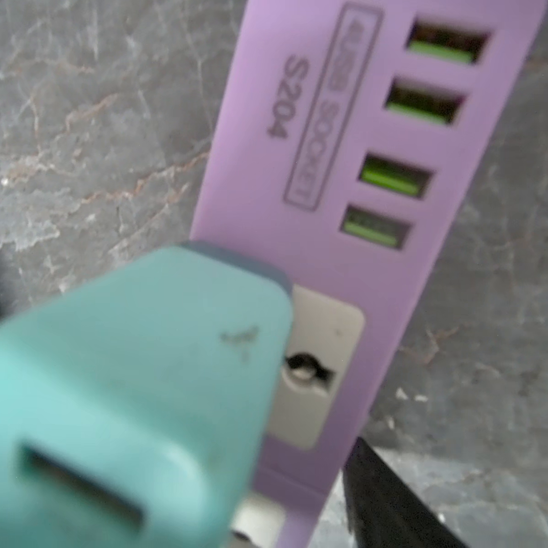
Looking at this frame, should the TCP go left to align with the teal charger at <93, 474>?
Yes.
